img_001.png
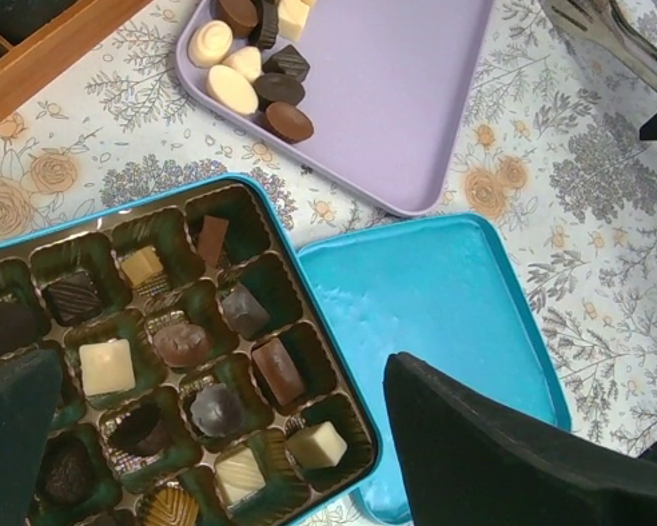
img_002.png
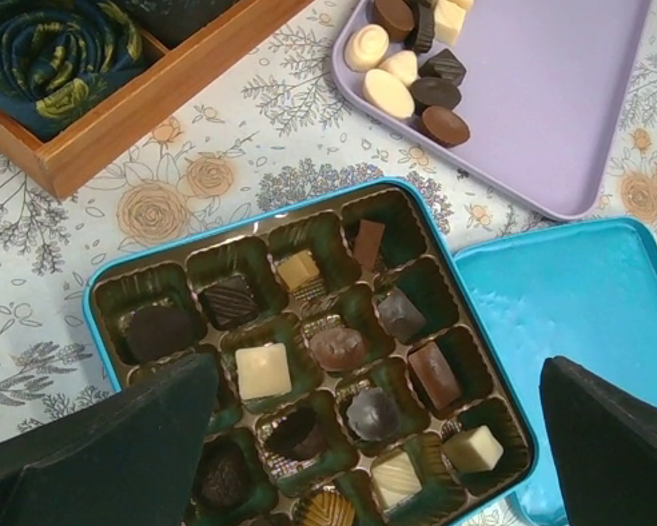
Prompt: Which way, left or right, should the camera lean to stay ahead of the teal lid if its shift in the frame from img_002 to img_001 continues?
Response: Left.

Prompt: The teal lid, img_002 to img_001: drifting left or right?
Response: Left.

